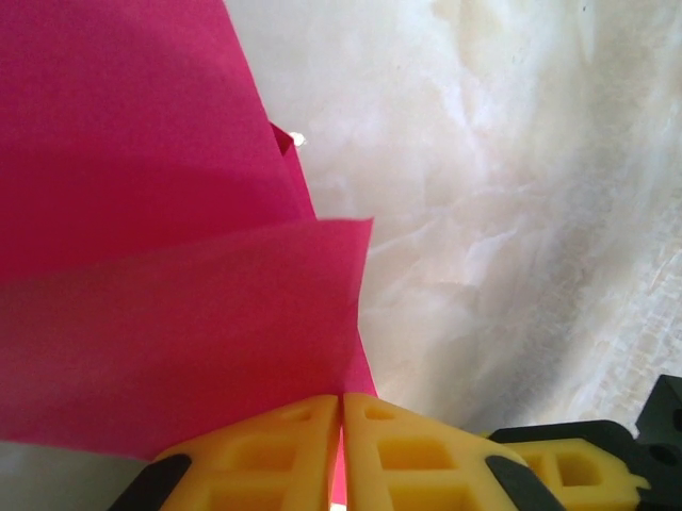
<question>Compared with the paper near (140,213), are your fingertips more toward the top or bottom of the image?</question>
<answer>bottom</answer>
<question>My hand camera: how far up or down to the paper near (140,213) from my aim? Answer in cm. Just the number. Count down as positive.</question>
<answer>-5.4</answer>
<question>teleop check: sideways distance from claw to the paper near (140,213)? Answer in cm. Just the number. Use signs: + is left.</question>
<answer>+2.5</answer>
